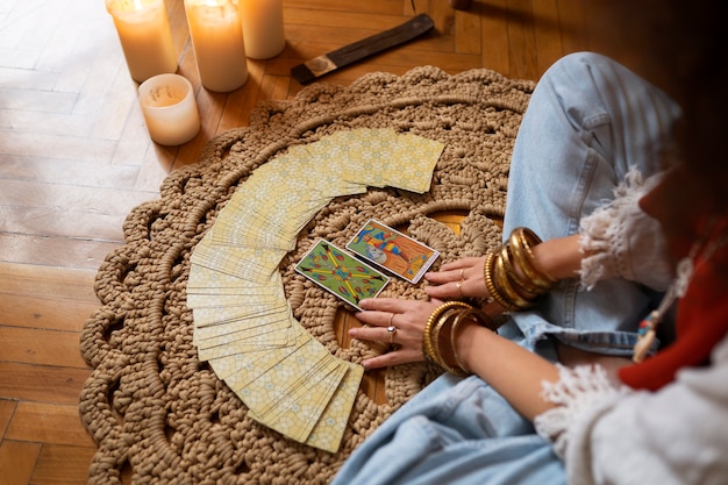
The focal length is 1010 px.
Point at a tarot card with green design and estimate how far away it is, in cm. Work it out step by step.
Location: (341, 273)
Edges: (304, 256), (380, 291)
Size in pixels = √((380 − 304)² + (291 − 256)²) = 84 px
True size ≈ 10.0 cm
Distance = focal length × true size ÷ size in pixels = 1010 × 10.0 ÷ 84 = 120.2 cm
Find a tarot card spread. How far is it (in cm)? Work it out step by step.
Location: (257, 290)
Edges: (250, 413), (341, 132)
Size in pixels = √((341 − 250)² + (413 − 132)²) = 295 px
True size ≈ 34.9 cm
Distance = focal length × true size ÷ size in pixels = 1010 × 34.9 ÷ 295 = 119.5 cm
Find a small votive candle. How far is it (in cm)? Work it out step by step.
Location: (170, 109)
Edges: (158, 75), (182, 143)
Size in pixels = √((182 − 158)² + (143 − 75)²) = 72 px
True size ≈ 9.5 cm
Distance = focal length × true size ÷ size in pixels = 1010 × 9.5 ÷ 72 = 133.3 cm
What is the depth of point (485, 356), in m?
1.01
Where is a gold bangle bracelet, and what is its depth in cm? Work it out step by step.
Location: (430, 326)
Edges: (425, 357), (449, 301)
Size in pixels = √((449 − 425)² + (357 − 301)²) = 61 px
True size ≈ 6.4 cm
Distance = focal length × true size ÷ size in pixels = 1010 × 6.4 ÷ 61 = 106.0 cm
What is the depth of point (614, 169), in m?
1.06
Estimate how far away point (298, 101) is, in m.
1.38
